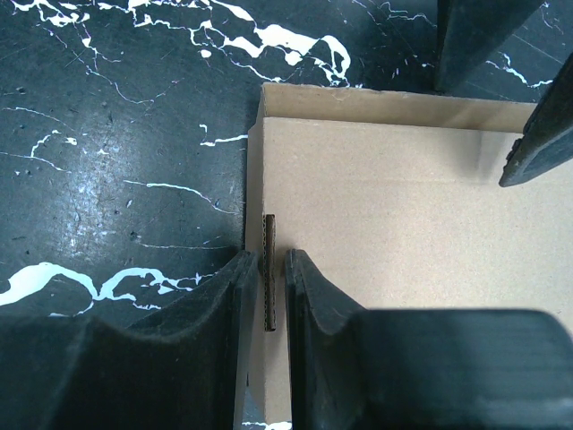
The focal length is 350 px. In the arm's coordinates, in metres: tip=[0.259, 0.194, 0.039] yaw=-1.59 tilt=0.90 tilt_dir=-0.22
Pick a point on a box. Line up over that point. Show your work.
Box: at (377, 183)
Spot straight below the gripper: (268, 257)
Error right in the image ~ 0.049 m
Error up in the image ~ 0.033 m
Image right, in the arm's axes = (cos(yaw), sin(yaw)) = (cos(-1.59), sin(-1.59)) = (-0.019, -1.000)
Image up, in the arm's axes = (-sin(yaw), cos(yaw)) = (1.000, -0.019)
Move = error right * image right + error up * image up = 0.049 * (-0.019, -1.000) + 0.033 * (1.000, -0.019) = (0.032, -0.050) m
Goal = tip + move = (0.259, 0.194) + (0.032, -0.050) = (0.291, 0.144) m
Distance to move = sqrt(0.032**2 + (-0.050)**2) = 0.059 m
Already lined up (within 0.02 m)? 0.059 >= 0.02, so no
